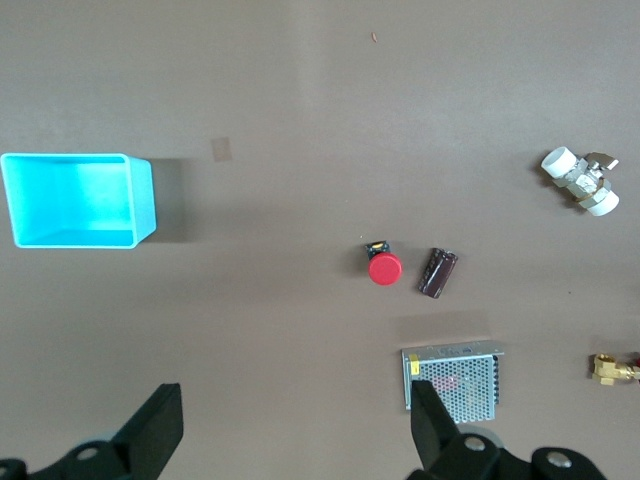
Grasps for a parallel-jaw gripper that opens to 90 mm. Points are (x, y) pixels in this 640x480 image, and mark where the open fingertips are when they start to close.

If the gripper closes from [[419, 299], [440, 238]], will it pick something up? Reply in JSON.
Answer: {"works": true}

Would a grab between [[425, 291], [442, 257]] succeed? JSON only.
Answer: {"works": false, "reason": "finger_hits_object"}

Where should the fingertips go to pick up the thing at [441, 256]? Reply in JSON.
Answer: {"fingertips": [[419, 264], [451, 277]]}

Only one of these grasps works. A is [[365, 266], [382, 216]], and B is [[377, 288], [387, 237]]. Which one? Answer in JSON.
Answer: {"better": "B", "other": "finger_hits_object"}

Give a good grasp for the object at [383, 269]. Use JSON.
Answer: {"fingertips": [[359, 273], [403, 252]]}

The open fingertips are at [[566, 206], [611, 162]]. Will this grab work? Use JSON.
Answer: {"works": true}

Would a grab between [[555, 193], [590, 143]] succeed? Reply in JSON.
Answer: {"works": true}

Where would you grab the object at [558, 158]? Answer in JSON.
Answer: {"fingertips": [[559, 198], [607, 148]]}

